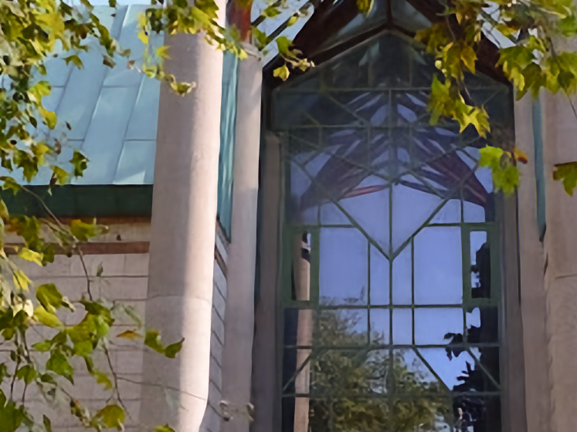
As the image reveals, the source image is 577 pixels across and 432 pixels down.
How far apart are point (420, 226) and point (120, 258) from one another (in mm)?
4690

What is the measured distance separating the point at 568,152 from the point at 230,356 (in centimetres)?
569

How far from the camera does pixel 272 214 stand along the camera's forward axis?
19.4m

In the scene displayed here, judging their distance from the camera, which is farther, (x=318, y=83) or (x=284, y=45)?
(x=318, y=83)

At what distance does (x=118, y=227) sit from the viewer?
58.9 ft

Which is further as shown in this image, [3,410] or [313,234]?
[313,234]

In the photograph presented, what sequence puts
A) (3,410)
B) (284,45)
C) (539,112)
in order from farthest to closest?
(539,112)
(284,45)
(3,410)

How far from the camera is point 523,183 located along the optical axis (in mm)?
18516

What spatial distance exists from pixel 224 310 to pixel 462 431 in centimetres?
400

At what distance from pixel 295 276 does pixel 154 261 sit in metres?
4.30

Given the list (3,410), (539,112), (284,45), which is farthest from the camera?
(539,112)

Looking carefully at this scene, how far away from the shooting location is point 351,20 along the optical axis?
1984cm

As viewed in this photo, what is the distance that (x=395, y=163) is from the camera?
1925 cm

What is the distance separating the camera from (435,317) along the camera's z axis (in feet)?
60.4

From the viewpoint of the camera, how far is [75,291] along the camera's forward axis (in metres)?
18.0

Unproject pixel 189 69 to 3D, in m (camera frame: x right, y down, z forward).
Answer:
(-1.26, -1.88, 15.58)

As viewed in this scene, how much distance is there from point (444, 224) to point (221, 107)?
4350mm

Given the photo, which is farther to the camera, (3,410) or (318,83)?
(318,83)

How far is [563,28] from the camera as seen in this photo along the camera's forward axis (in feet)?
15.6

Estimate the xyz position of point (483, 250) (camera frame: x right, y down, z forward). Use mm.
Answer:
(3076, 542, 18738)

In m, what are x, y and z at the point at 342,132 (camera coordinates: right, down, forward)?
(0.89, -1.37, 19.65)

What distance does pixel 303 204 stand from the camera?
19374mm

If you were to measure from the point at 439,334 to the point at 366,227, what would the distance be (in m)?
2.09
